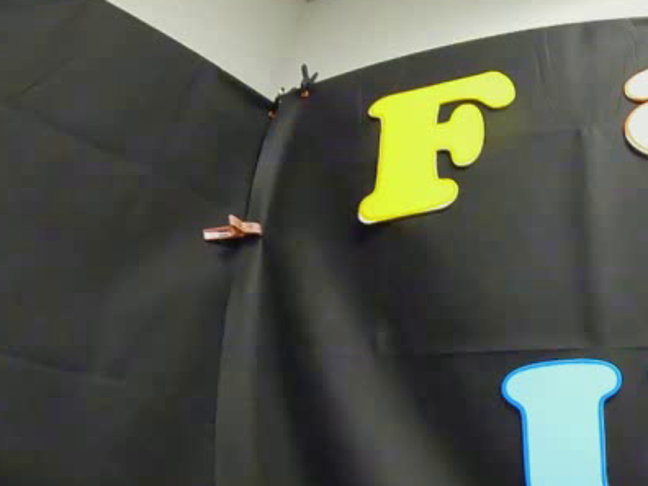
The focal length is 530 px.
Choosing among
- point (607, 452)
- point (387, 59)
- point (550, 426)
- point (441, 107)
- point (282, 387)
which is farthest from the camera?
point (387, 59)

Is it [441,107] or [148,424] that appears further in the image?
[441,107]

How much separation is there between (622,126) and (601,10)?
0.35 meters

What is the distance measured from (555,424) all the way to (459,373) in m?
0.17

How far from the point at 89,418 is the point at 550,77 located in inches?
38.45

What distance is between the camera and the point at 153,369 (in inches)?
31.21

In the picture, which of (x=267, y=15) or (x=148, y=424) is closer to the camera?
(x=148, y=424)

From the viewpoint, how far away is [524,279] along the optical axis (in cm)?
70.3

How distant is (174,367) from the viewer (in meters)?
0.82

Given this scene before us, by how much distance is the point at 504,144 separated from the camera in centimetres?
84.5

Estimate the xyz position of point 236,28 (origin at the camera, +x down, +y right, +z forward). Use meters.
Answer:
(-0.618, -0.276, 1.229)

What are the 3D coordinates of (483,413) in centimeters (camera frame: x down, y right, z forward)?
(26.2, 21.1, 64.8)

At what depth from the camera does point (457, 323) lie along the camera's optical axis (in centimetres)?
73.6

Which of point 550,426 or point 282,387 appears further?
point 282,387

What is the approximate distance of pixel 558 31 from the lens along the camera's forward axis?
0.90 metres

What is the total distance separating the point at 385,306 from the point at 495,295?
18.8cm

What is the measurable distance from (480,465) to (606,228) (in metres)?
0.42

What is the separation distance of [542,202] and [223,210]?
1.946ft

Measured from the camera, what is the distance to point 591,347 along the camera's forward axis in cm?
59.8

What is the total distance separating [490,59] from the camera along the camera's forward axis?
0.96 metres

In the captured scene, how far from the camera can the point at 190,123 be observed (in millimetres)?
1005

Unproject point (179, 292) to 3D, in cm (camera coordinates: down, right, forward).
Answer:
(8.0, -25.5, 88.8)

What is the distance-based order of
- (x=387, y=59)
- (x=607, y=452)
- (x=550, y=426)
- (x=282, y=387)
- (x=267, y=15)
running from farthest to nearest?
(x=267, y=15)
(x=387, y=59)
(x=282, y=387)
(x=550, y=426)
(x=607, y=452)
